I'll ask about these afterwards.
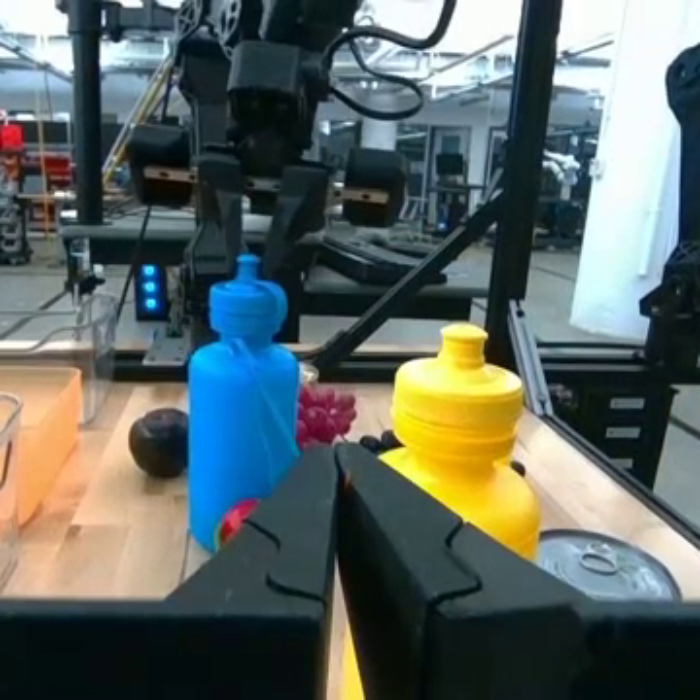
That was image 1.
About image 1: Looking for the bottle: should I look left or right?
left
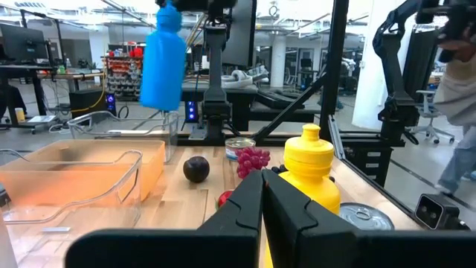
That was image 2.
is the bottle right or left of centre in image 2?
left
